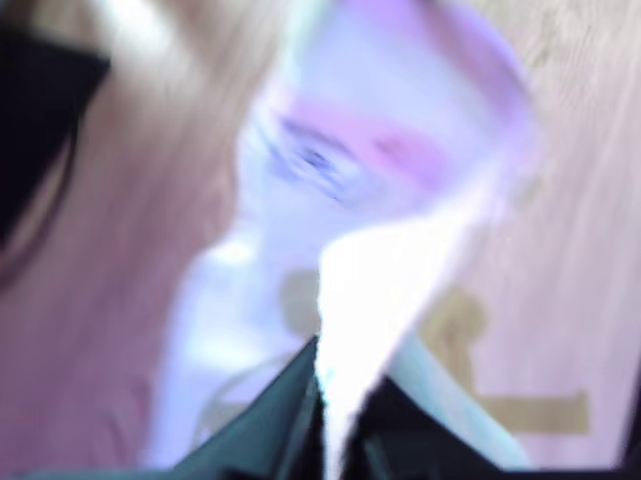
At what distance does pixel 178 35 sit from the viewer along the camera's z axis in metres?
0.505

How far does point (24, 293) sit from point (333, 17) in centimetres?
40.7

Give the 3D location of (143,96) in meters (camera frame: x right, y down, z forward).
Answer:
(-0.146, -0.119, 0.491)

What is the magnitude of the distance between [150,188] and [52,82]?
0.154 m

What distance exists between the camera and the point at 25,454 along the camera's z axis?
1.327 ft

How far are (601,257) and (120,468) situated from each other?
0.318 m

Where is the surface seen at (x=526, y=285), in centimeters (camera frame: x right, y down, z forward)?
(12.0, 2.7, 35.3)

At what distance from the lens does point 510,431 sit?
1.080ft

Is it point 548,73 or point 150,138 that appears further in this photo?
point 150,138

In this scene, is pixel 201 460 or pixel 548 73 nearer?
pixel 201 460

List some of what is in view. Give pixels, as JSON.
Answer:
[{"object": "tea towel", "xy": [381, 123]}]

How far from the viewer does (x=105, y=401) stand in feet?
1.320

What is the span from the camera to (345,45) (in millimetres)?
129

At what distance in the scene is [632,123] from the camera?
370mm

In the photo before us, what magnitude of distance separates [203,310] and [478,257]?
0.181m

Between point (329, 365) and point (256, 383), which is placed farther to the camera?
point (256, 383)

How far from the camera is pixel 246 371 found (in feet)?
1.227

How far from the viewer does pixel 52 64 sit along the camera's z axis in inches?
20.63
